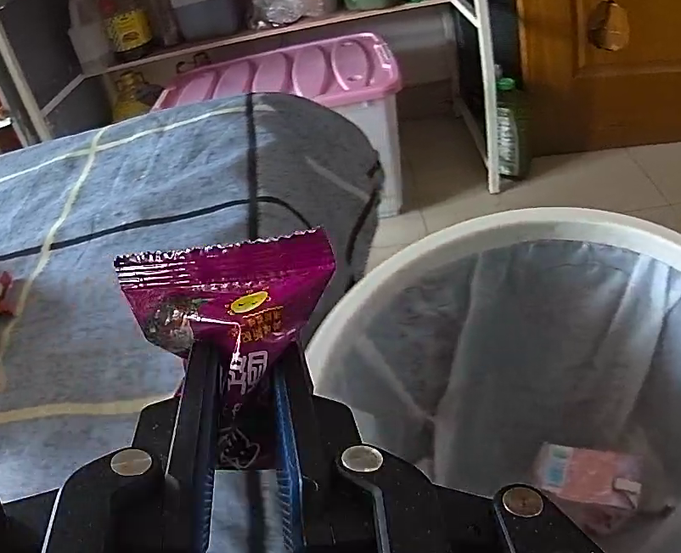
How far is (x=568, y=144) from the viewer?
1.204 meters

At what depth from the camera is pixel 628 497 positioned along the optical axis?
0.260m

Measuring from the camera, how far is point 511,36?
1099 mm

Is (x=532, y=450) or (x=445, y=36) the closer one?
(x=532, y=450)

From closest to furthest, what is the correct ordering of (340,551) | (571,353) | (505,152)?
(340,551), (571,353), (505,152)

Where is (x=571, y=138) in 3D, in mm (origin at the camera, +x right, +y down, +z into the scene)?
(591, -326, 1191)

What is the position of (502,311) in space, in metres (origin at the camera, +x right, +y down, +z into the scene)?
(0.098, 0.022, 0.305)

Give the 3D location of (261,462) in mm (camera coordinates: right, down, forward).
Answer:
(-17, 43, 113)

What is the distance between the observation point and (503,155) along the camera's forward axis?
1.141 m

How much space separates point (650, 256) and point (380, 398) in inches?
6.74

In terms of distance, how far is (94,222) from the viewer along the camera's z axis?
35.6cm

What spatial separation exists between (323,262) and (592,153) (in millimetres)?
1318

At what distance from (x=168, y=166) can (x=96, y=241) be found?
0.325 feet

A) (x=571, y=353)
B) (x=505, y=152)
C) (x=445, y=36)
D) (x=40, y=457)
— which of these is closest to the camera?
(x=40, y=457)

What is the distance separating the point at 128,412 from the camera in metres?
0.226

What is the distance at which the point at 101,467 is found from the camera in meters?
0.072

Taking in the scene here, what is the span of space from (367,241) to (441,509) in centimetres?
45.2

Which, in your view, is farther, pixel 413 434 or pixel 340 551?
pixel 413 434

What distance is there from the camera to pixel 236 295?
113 millimetres

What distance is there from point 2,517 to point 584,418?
0.335 meters

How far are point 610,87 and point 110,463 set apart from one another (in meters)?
1.334

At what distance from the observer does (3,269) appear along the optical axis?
33.3 cm
